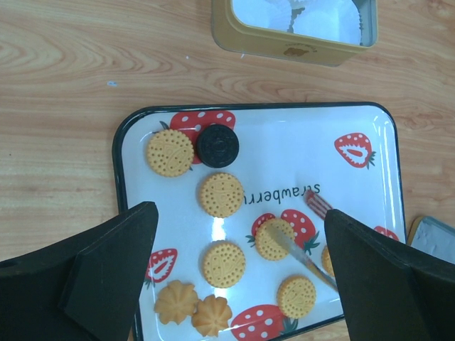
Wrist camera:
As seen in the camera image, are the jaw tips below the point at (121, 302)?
no
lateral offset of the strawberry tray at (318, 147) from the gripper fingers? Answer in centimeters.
right 9.3
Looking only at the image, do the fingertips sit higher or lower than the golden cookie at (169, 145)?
lower
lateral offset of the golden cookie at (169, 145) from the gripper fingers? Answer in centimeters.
left 7.3
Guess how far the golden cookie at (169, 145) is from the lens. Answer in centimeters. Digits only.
30.5
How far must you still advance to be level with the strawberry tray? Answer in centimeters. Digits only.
18.9
